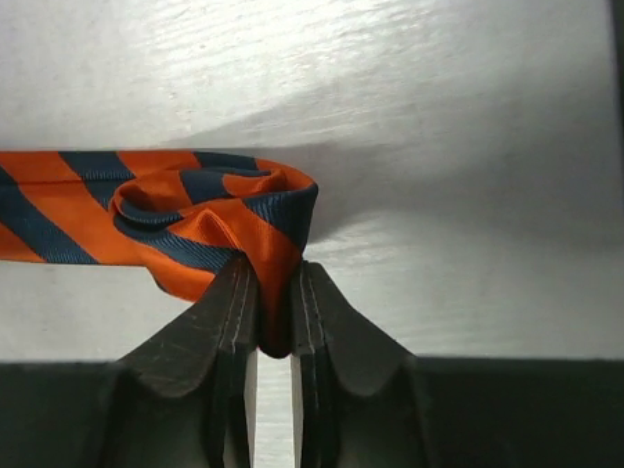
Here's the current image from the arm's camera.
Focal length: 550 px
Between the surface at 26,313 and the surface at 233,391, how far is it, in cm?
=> 19.6 centimeters
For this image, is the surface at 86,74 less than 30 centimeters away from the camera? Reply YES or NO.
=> YES
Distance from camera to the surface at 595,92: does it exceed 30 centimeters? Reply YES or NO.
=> NO
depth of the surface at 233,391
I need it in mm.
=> 81 millimeters
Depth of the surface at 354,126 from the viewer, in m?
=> 0.164 meters
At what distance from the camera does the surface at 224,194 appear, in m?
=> 0.159 meters
